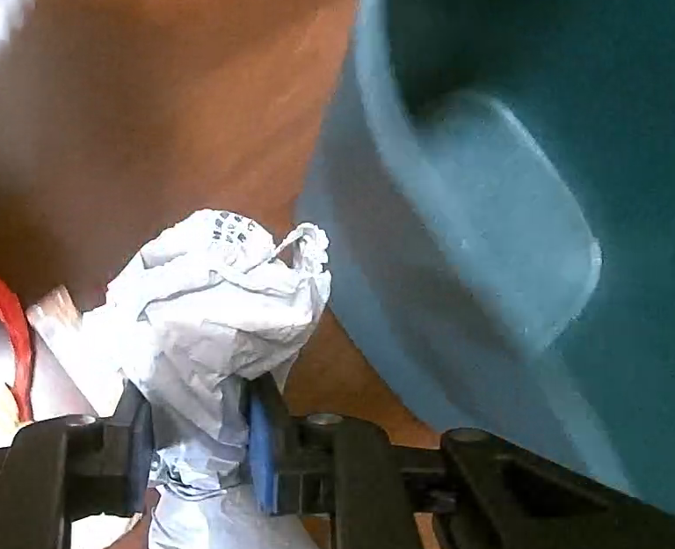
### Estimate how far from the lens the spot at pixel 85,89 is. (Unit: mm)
290 mm

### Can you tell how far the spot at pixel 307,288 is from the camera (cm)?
13.6 cm

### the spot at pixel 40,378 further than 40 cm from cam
no

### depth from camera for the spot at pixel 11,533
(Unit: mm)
68 mm

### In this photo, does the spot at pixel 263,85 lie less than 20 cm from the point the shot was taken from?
no

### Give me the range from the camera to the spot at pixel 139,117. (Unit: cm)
29.6 cm

